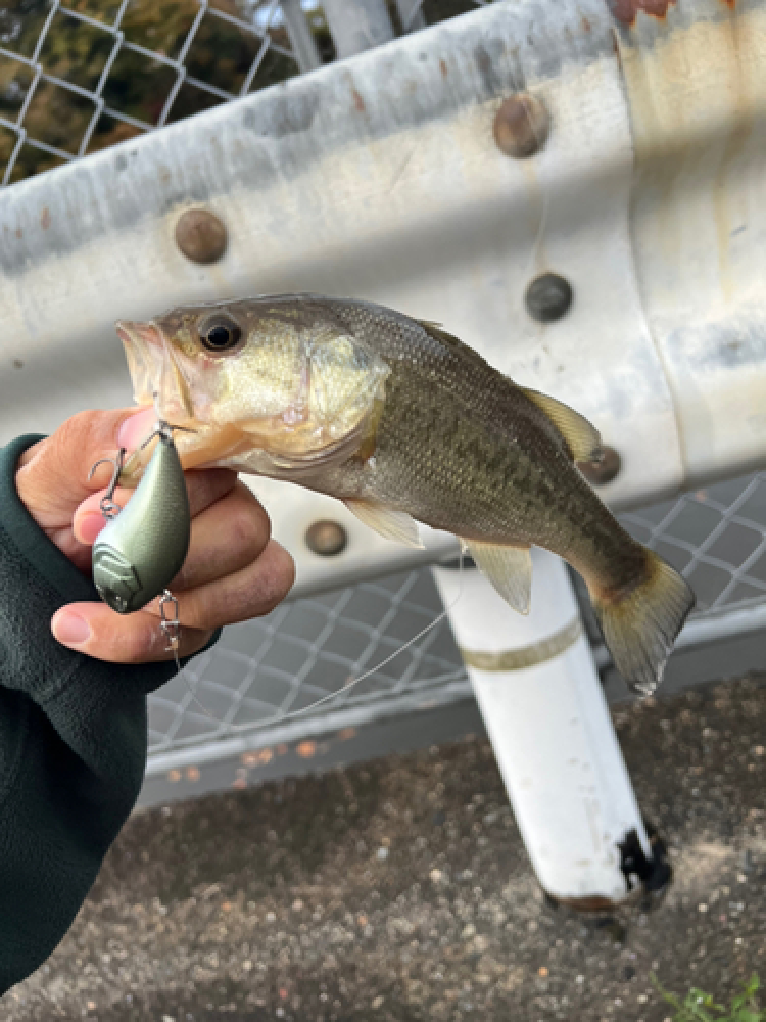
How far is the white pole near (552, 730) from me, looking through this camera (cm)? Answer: 130.2
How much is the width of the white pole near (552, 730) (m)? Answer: 0.114
